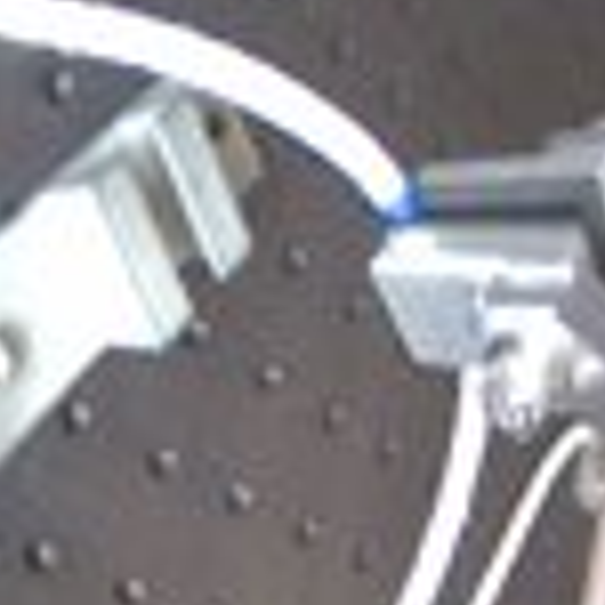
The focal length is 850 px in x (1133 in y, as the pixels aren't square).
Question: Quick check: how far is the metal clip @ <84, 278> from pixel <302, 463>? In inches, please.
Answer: 3.1

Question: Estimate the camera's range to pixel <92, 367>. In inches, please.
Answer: 7.5

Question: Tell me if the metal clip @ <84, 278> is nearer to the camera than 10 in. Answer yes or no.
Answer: Yes

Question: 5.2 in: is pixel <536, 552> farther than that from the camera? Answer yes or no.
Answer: Yes

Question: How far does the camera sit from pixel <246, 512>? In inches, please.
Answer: 8.6

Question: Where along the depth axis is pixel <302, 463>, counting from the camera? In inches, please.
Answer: 9.1

